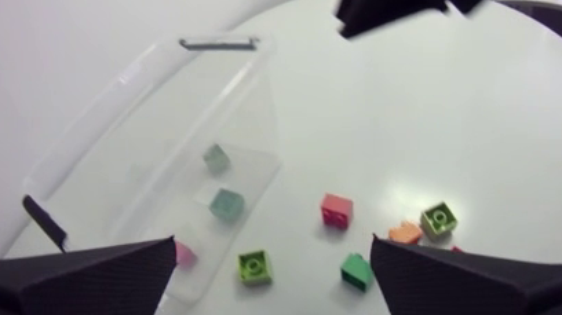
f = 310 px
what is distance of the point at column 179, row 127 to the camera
42.0 cm
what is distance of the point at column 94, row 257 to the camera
6.2 cm
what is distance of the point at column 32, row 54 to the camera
40.1 cm
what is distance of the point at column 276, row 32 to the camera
71.1 cm
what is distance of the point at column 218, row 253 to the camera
33.8 cm
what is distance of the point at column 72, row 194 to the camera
28.4 cm
